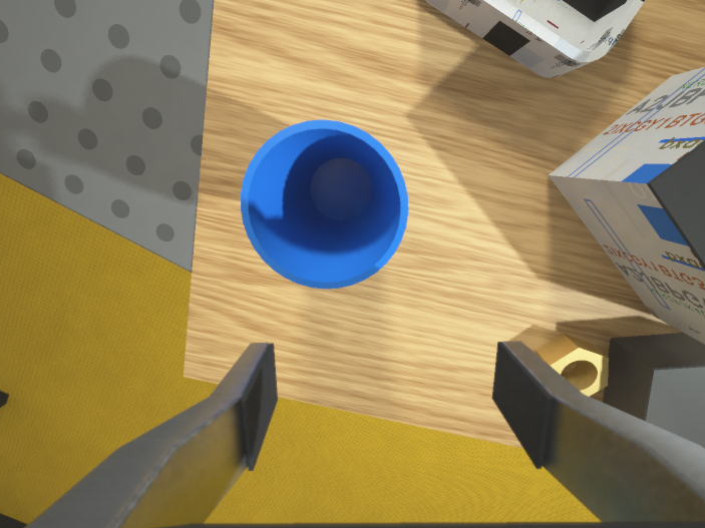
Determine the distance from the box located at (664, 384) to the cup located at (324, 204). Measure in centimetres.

That's roughly 24.2 cm.

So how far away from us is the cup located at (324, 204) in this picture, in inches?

8.7 in or so.

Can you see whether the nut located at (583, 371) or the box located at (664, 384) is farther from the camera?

The nut is the more distant one.

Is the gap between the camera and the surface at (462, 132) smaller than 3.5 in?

nope

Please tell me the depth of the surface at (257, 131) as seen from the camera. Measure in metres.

It's roughly 0.213 m from the lens.

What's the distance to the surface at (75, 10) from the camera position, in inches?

It's roughly 7.8 in from the lens.

